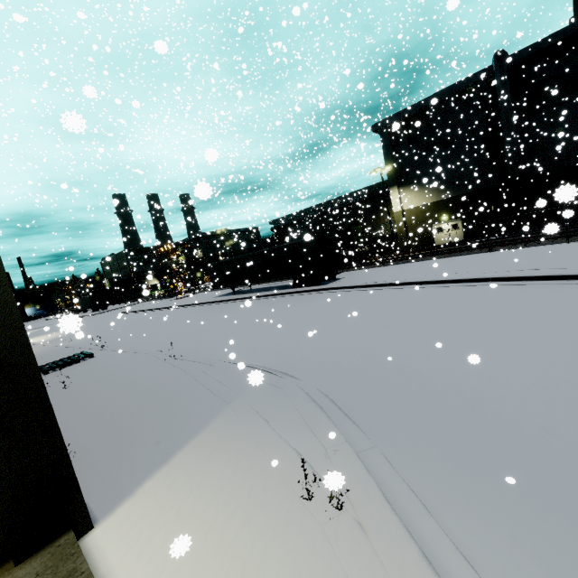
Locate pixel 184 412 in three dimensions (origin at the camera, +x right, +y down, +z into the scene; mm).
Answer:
(-2223, 2628, 6160)

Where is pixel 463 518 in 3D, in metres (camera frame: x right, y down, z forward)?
(1.80, 2.37, 2.98)

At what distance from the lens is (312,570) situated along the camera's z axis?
2.56 meters

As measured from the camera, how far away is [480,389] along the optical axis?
16.6ft

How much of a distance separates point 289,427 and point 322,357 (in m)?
3.58

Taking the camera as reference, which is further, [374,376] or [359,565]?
[374,376]

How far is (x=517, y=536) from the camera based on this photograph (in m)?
2.69

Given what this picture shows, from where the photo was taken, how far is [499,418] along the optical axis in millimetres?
4250

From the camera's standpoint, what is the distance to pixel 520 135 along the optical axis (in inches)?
1078

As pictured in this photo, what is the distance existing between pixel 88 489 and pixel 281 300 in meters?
16.6

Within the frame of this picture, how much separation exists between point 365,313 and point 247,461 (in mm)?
8573

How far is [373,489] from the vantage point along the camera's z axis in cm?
319

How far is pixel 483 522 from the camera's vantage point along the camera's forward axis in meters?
2.88

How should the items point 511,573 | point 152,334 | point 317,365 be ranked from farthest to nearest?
1. point 152,334
2. point 317,365
3. point 511,573

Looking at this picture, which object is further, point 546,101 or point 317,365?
point 546,101

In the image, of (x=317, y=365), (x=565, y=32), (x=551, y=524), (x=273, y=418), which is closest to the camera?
(x=551, y=524)

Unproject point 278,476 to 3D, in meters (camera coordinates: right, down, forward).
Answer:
(-0.13, 2.43, 3.74)

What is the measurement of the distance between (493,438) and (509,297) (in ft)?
24.7

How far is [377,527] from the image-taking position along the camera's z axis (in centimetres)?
278

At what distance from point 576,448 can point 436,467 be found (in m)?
1.64

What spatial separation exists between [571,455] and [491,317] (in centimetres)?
557

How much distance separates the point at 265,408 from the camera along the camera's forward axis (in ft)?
18.1

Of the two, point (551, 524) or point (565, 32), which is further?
point (565, 32)
